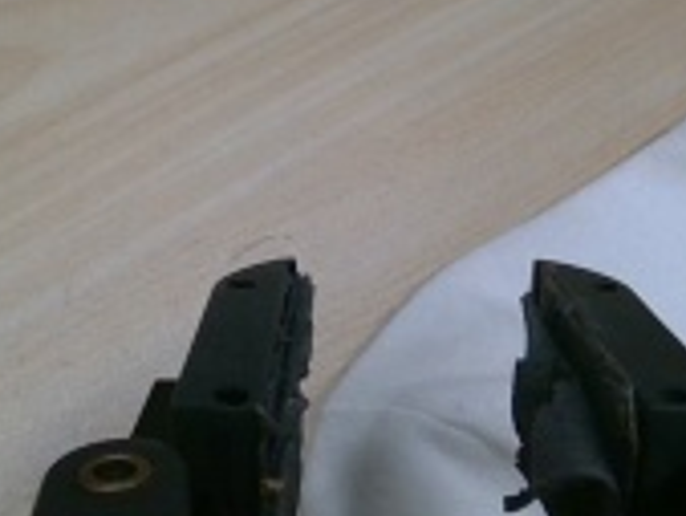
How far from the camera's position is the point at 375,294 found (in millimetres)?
154

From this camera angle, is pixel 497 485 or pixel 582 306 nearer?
pixel 582 306

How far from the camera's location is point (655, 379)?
75 mm

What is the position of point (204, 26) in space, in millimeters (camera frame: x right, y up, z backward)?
(-28, 48, -184)

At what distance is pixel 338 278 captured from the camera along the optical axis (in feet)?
0.51

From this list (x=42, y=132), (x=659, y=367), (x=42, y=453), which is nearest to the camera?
(x=659, y=367)

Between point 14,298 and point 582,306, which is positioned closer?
point 582,306

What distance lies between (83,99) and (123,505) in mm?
116

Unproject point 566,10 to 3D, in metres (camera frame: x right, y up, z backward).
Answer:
(0.052, 0.057, -0.206)

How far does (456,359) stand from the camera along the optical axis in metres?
0.15

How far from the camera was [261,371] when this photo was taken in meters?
0.08

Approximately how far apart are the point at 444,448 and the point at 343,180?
5.5cm

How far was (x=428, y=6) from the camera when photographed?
7.85 inches

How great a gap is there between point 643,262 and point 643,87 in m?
0.05

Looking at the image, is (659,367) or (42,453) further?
(42,453)

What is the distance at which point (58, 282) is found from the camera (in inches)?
5.71

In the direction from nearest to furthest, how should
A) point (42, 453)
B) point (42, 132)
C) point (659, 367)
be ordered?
1. point (659, 367)
2. point (42, 453)
3. point (42, 132)

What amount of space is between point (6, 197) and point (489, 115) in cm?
9.5

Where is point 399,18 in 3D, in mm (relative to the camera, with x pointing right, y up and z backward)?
(12, 52, -195)

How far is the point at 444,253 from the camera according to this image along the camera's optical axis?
16.2 cm

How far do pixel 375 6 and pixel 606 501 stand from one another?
0.14m

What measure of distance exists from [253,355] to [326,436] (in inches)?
2.40

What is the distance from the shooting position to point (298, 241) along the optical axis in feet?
0.52
